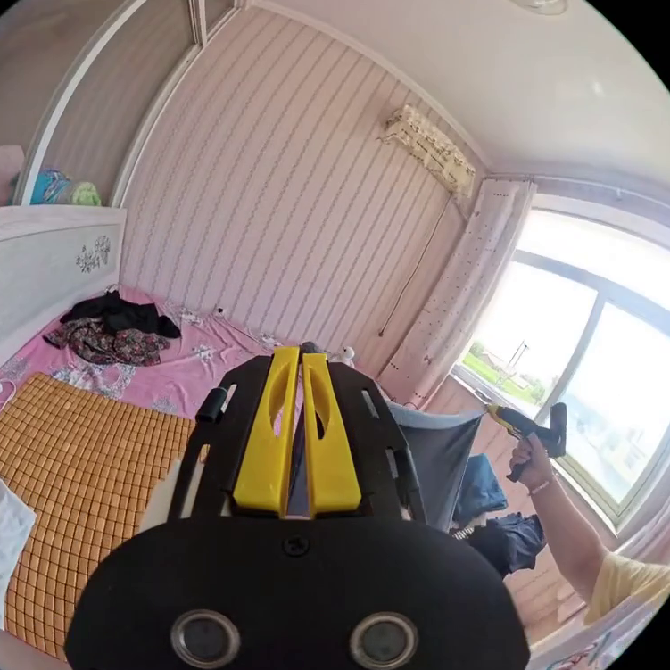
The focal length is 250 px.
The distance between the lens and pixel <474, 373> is 2.71 m.
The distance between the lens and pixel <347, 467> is 0.07 m.
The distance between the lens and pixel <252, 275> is 2.17 m.
